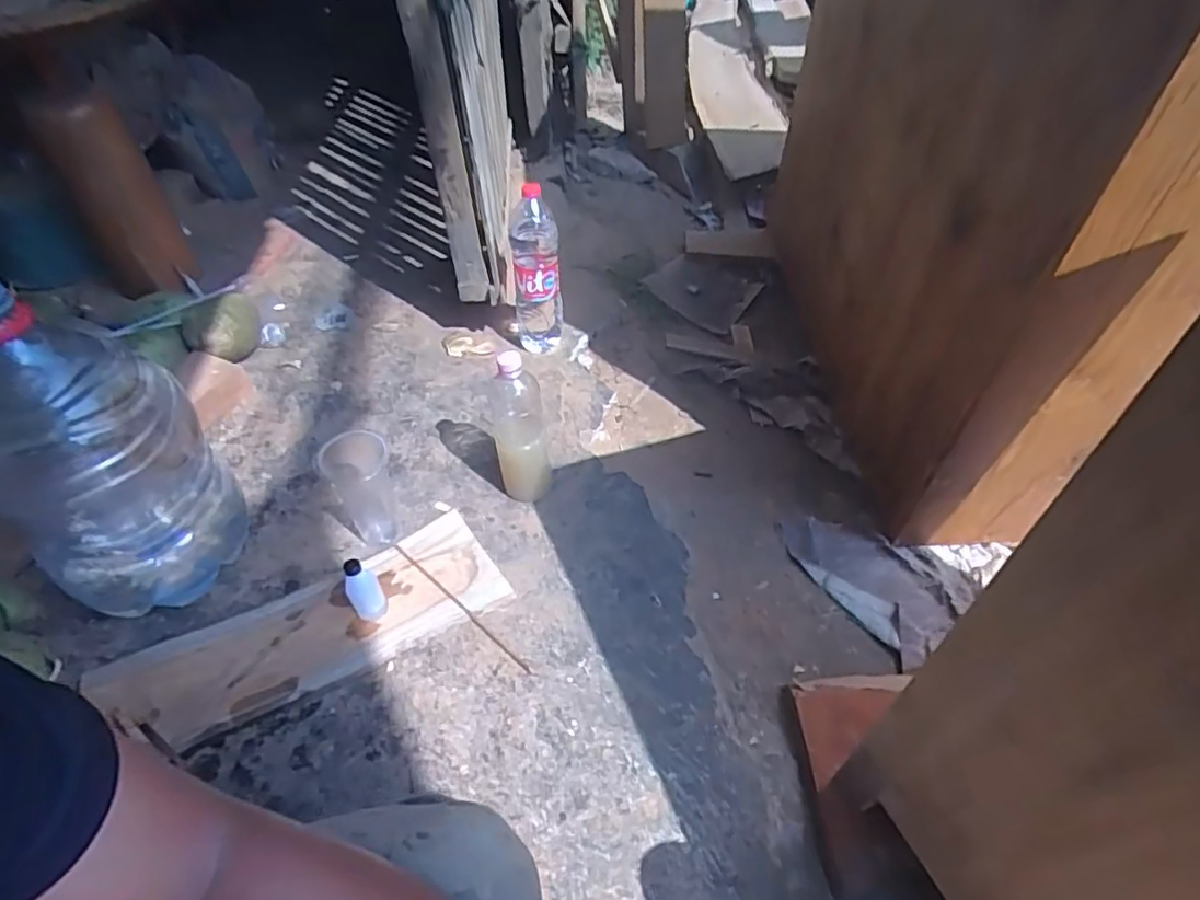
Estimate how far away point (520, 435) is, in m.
0.95
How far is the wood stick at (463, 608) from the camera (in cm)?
93.2
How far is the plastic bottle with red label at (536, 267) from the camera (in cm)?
125.6
